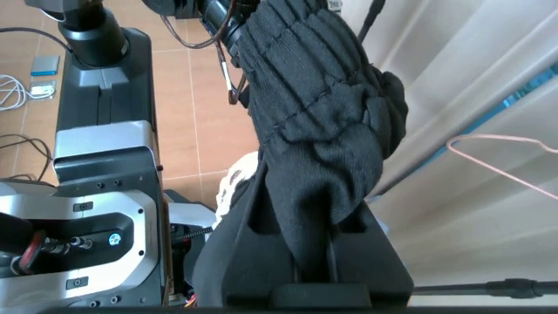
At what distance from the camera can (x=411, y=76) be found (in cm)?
95.3

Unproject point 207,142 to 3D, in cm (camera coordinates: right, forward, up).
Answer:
(-34.9, 141.4, 7.3)

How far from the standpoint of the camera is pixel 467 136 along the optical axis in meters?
0.740

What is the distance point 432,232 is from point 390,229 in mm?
366

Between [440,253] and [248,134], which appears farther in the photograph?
[248,134]

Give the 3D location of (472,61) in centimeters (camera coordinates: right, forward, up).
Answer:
(52.0, 73.5, 25.4)

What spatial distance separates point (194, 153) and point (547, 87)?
4.138ft

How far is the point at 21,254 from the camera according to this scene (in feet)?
1.025

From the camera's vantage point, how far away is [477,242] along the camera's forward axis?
0.841 metres

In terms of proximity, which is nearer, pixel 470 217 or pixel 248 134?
pixel 470 217

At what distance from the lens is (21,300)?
0.326 m

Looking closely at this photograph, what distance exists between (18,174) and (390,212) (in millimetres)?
1709

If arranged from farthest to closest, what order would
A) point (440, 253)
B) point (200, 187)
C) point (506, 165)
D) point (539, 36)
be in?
point (200, 187), point (440, 253), point (506, 165), point (539, 36)

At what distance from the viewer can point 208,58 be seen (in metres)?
1.662

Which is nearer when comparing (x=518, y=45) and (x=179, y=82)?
(x=518, y=45)

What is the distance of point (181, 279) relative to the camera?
0.936 metres

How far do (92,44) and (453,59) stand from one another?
34.37 inches

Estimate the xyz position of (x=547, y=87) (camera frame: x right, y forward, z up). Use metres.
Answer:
(0.568, 0.579, 0.146)

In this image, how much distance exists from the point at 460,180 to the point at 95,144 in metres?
0.966

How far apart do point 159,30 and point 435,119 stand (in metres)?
1.597

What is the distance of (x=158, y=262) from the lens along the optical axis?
0.399m

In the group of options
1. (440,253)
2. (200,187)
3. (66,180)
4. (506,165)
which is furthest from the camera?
(200,187)

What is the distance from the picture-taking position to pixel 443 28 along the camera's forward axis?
0.795m
